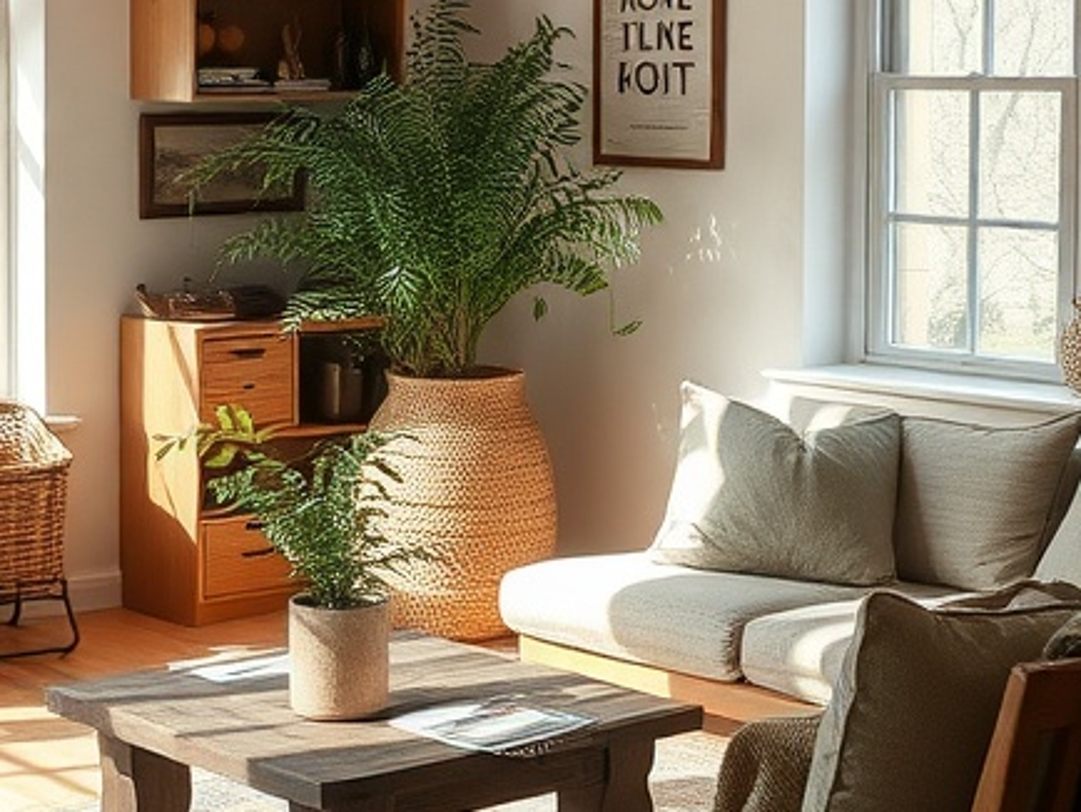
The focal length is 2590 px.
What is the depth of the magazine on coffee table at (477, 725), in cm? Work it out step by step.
Edges: (391, 727), (589, 727)
Real size ≈ 34.2 cm
Apparent size = 589 - 391 = 198 px
Depth = focal length × real size / apparent size = 2590 × 34.2 / 198 = 447.4 cm
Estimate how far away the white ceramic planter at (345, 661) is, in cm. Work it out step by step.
Edges: (338, 608), (338, 722)
Real size ≈ 19.7 cm
Apparent size = 722 - 608 = 114 px
Depth = focal length × real size / apparent size = 2590 × 19.7 / 114 = 447.6 cm
